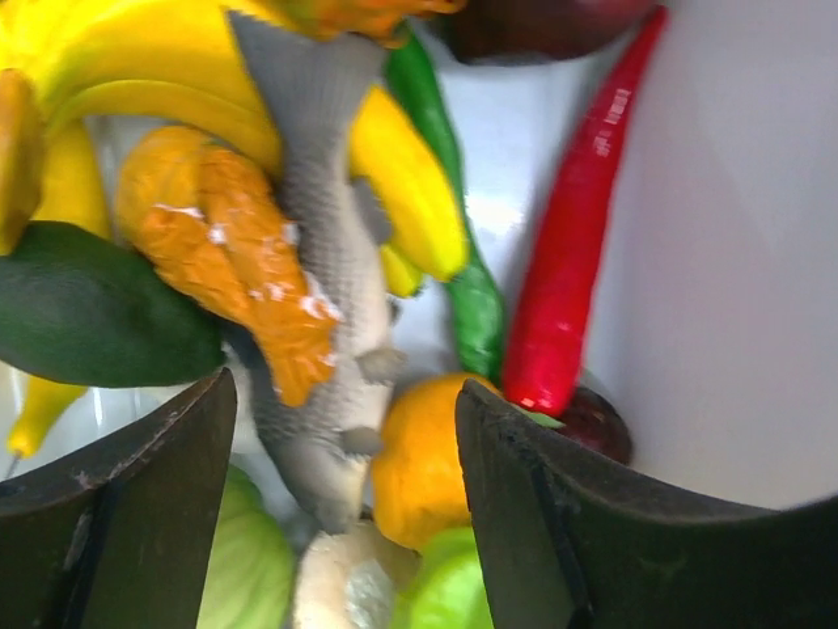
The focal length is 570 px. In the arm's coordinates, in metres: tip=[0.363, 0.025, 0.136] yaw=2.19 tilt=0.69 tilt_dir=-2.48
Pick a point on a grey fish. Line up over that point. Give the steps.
Grey fish: pixel (316, 77)
Where the gripper would land: (352, 335)
Gap right in the picture ≈ -0.011 m
Gap up in the picture ≈ 0.090 m
Picture right, in the arm's axes = (cos(yaw), sin(yaw)) = (cos(2.19), sin(2.19)) = (-0.580, 0.814)
Picture up, in the arm's axes = (-sin(yaw), cos(yaw)) = (-0.814, -0.580)
Move = gap right × picture right + gap up × picture up = -0.011 × (-0.580, 0.814) + 0.090 × (-0.814, -0.580) = (-0.067, -0.061) m
New position = tip + move = (0.363, 0.025) + (-0.067, -0.061) = (0.296, -0.036) m
Length of the move = √((-0.067)² + (-0.061)²) = 0.091 m
Lined up before moving (within 0.02 m)? 0.091 ≥ 0.02, so no
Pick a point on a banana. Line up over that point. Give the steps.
Banana: pixel (108, 64)
Where the gripper would land: (352, 335)
Gap right in the picture ≈ -0.079 m
Gap up in the picture ≈ 0.094 m
Picture right, in the arm's axes = (cos(yaw), sin(yaw)) = (cos(2.19), sin(2.19)) = (-0.580, 0.814)
Picture up, in the arm's axes = (-sin(yaw), cos(yaw)) = (-0.814, -0.580)
Move = gap right × picture right + gap up × picture up = -0.079 × (-0.580, 0.814) + 0.094 × (-0.814, -0.580) = (-0.031, -0.119) m
New position = tip + move = (0.363, 0.025) + (-0.031, -0.119) = (0.332, -0.094) m
Length of the move = √((-0.031)² + (-0.119)²) = 0.123 m
Lined up before moving (within 0.02 m)? 0.123 ≥ 0.02, so no
